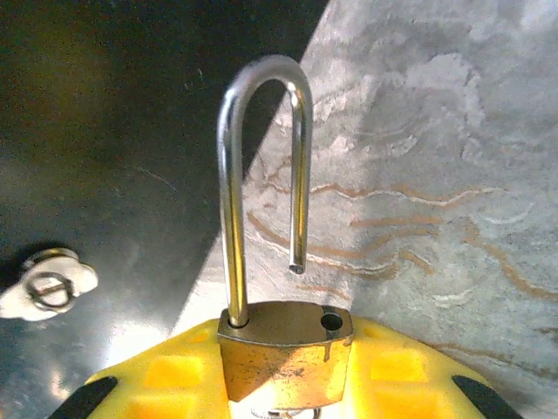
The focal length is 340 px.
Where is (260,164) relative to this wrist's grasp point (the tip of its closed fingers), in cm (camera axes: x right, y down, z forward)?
(-0.7, -5.0, 1.5)

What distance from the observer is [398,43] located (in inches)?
2.96

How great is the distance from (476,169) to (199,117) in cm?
6.5

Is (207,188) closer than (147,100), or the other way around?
(147,100)

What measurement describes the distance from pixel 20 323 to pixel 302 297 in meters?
0.078

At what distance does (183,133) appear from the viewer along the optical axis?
8.7cm

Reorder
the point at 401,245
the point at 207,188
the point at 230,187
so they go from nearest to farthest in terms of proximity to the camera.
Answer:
the point at 230,187, the point at 401,245, the point at 207,188

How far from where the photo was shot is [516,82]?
62 millimetres

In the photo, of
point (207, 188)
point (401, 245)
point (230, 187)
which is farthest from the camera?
point (207, 188)

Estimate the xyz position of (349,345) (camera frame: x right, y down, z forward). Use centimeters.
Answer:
(1.5, 3.0, 7.5)

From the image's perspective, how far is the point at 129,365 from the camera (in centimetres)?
6.8

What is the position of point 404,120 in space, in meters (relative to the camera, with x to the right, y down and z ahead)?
(0.028, -0.020, 0.077)

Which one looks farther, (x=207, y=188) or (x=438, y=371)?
(x=207, y=188)

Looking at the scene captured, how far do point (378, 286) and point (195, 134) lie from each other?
0.203 ft

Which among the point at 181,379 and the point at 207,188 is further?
the point at 207,188

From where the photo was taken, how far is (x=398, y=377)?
2.85 inches

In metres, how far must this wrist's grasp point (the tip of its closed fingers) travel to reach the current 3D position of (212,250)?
0.052

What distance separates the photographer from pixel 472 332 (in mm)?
73

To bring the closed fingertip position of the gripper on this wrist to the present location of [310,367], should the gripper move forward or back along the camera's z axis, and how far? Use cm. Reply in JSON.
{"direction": "back", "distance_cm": 2.2}

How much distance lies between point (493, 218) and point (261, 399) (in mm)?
62

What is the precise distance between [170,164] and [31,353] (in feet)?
0.240

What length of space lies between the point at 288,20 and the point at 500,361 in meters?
0.092

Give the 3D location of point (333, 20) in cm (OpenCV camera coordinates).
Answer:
(1.3, -4.7, 8.5)

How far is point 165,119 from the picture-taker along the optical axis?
8.1 cm

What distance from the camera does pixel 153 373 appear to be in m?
0.069

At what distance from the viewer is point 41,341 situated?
101mm

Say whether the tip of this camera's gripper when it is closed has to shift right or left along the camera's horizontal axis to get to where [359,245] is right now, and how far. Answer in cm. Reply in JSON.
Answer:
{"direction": "right", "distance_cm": 2.0}
